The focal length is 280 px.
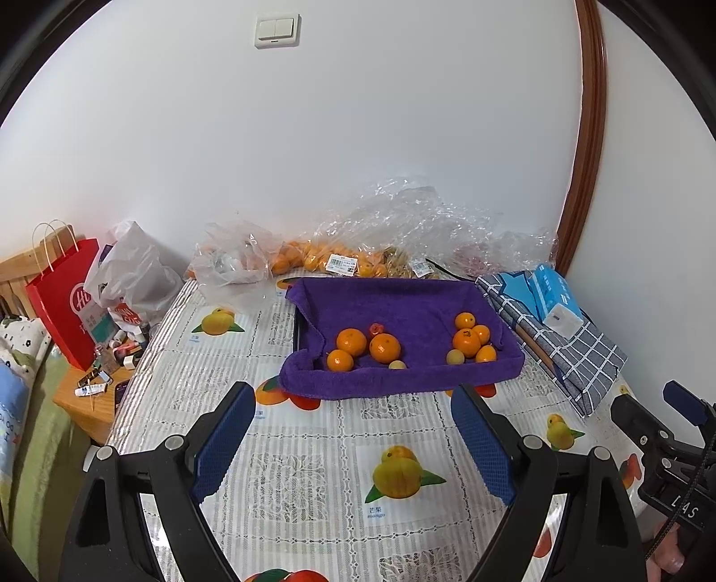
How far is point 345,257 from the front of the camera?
53.8 cm

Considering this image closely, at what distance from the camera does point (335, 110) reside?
0.444 m

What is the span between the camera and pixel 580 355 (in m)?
0.384

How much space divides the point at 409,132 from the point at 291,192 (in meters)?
0.284

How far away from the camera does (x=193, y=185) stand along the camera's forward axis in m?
0.496

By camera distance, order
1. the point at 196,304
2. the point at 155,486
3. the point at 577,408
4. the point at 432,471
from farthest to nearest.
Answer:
1. the point at 196,304
2. the point at 577,408
3. the point at 432,471
4. the point at 155,486

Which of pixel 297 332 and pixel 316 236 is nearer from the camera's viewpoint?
pixel 297 332

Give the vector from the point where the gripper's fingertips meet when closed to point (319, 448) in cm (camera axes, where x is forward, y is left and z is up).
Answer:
(13.8, 3.7, -11.3)

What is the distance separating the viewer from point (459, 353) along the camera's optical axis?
14.31 inches

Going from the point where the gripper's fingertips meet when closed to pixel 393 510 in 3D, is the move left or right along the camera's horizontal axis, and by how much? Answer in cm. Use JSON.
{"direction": "right", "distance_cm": 3.9}

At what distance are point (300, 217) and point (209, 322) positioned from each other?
30.4cm

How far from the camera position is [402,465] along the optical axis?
0.258 m

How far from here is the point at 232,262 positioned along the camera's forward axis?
0.427 metres

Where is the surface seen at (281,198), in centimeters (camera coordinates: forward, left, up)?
(54.5, 15.6, 24.3)

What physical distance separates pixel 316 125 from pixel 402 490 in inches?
24.17

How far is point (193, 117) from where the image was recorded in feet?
1.320

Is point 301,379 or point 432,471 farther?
point 301,379

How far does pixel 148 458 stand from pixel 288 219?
0.577 metres

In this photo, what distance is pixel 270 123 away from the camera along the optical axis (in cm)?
44.5

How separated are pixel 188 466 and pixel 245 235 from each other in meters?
0.385

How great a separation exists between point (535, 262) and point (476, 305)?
29.5 cm

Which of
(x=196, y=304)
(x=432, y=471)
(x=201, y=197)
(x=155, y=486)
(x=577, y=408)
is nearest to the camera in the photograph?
(x=155, y=486)

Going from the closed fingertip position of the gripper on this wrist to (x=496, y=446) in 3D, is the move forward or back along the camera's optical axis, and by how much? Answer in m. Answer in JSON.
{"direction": "back", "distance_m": 0.060}

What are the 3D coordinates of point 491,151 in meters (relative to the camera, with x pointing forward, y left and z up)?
(0.504, -0.322, 0.374)

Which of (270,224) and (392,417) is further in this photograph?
(270,224)

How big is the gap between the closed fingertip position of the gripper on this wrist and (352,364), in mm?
215

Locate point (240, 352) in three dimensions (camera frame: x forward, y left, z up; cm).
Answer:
(36.7, 16.2, -5.8)
